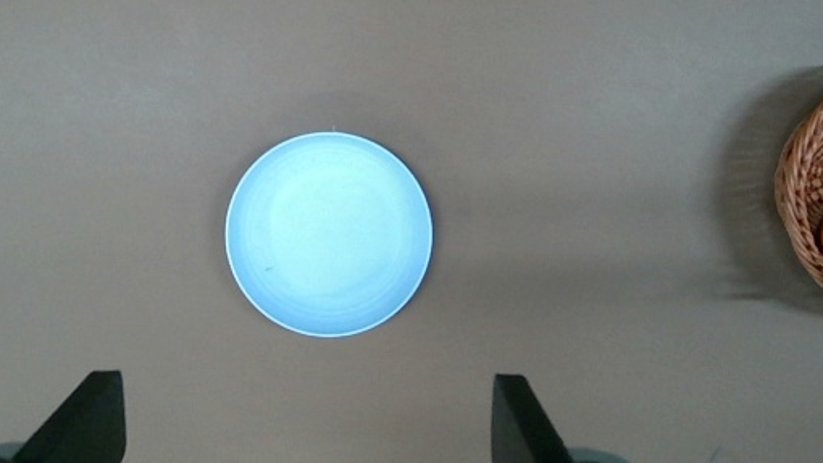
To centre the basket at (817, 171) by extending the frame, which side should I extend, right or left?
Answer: Right.
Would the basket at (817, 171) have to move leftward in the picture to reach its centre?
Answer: Yes.
